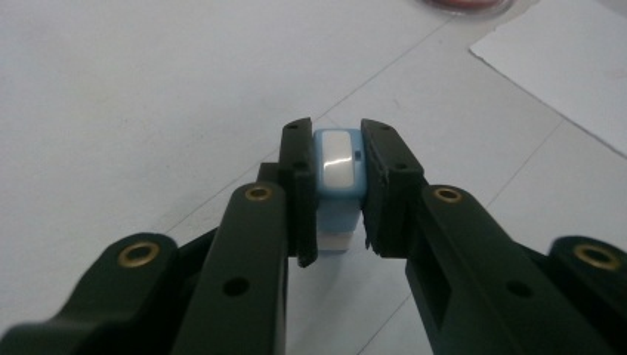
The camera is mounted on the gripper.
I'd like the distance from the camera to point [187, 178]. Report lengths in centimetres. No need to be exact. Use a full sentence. Relative to the camera, point [187, 178] sits at a depth of 15 centimetres.
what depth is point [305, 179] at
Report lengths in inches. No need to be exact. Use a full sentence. Relative to the camera, point [305, 179] sits at a depth of 3 inches.
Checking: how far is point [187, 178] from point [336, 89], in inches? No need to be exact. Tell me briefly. Straight-line distance, point [187, 178] to point [336, 89]: 4 inches.
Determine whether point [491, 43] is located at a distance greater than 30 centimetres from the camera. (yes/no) No
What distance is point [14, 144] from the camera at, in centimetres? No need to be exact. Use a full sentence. Measured from the camera, point [14, 144] is 16 centimetres away.
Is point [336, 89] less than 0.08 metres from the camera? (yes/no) No
